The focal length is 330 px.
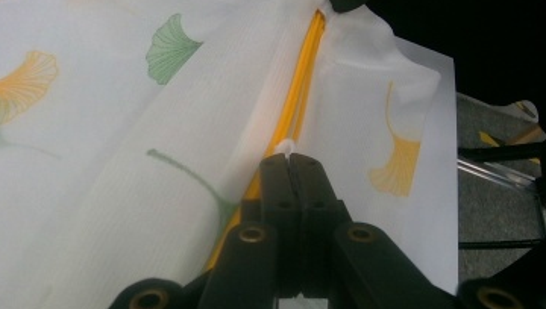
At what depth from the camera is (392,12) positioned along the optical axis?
29.5 cm

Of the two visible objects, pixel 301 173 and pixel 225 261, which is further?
pixel 301 173

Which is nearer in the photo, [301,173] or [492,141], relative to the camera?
[301,173]

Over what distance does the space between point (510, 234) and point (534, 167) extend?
33.9 centimetres

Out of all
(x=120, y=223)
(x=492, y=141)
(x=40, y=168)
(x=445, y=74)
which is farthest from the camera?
(x=492, y=141)

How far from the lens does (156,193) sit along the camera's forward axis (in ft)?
0.472

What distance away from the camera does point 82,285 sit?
114mm

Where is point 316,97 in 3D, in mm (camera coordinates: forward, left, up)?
(212, -27, 36)

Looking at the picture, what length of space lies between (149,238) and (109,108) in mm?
89

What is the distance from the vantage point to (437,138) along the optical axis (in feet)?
0.758

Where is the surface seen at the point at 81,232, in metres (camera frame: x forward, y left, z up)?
(0.137, 0.083, -0.034)

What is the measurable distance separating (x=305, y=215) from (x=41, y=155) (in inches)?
5.76

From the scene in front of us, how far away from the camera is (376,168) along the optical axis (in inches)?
7.98

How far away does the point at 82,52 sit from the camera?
19.7cm

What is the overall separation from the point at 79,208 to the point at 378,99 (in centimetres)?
19.4

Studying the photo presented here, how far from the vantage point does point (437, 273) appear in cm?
17.6

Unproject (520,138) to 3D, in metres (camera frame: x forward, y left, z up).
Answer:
(1.304, -0.949, 0.060)

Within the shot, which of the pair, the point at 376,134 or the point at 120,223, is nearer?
the point at 120,223

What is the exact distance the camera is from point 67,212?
0.146 meters

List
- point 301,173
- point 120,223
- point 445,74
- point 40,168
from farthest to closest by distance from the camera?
point 445,74 → point 40,168 → point 120,223 → point 301,173

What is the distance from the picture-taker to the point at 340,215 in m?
0.080

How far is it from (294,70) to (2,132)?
5.99 inches

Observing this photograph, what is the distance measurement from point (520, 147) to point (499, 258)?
0.396 metres
